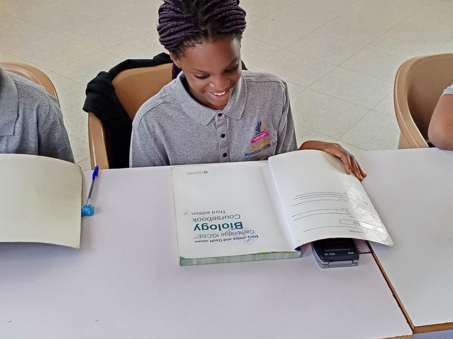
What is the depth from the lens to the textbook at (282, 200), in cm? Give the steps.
Opposite edges: (175, 218), (368, 195)
Actual span across the line of sight ≈ 38.6 cm
Apparent span = √((368 − 175)² + (218 − 195)²) = 194 px
Focal length ≈ 590 px
Distance from the camera = focal length × actual span ÷ apparent span = 590 × 38.6 ÷ 194 = 117.4 cm
